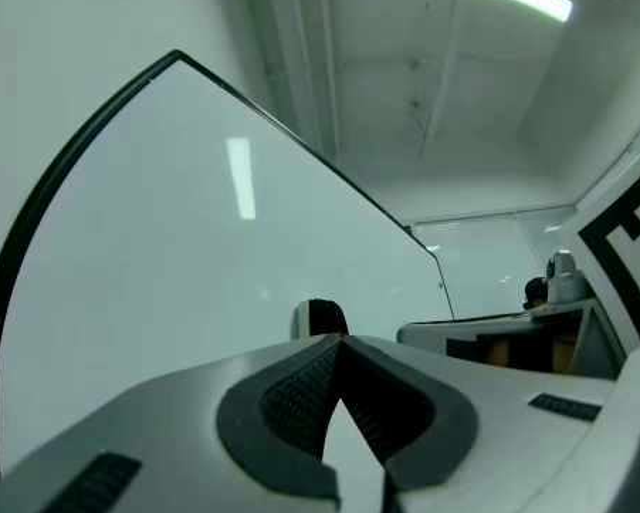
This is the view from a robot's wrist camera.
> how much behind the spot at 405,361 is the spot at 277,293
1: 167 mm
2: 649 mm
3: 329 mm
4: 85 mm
1: 167 mm
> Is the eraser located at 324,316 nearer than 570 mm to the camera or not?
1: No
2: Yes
2: Yes
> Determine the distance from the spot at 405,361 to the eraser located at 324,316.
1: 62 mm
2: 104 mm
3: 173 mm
3: 173 mm
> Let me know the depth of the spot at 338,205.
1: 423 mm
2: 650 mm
1: 423 mm
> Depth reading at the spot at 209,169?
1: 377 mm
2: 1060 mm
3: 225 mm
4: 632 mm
3: 225 mm
